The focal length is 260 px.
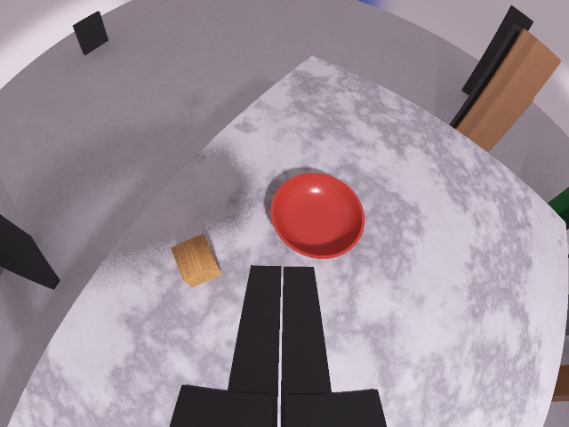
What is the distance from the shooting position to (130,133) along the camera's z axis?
1.503m

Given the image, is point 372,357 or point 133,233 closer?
point 372,357

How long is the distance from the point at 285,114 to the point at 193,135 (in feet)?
4.415

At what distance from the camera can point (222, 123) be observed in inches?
62.64

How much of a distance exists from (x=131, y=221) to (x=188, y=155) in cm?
50.2

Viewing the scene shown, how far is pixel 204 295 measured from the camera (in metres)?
0.235

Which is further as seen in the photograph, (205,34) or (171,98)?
(205,34)

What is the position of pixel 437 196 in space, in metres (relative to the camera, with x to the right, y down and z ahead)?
(0.207, -0.023, 0.316)

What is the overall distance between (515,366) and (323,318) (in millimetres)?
287

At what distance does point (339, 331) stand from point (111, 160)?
1.689 meters

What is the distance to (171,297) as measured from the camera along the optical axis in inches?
9.06

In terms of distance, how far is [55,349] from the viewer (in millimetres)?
182

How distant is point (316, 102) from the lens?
0.373 m

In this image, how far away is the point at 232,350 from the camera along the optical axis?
0.703 feet

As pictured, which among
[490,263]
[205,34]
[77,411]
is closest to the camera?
[77,411]

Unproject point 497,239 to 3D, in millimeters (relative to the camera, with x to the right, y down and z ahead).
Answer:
(308, 38, 295)

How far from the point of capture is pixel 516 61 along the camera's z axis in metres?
0.745
